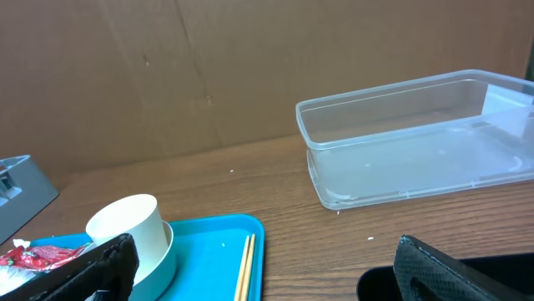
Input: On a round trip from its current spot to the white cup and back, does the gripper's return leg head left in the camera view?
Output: no
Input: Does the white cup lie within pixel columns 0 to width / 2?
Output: yes
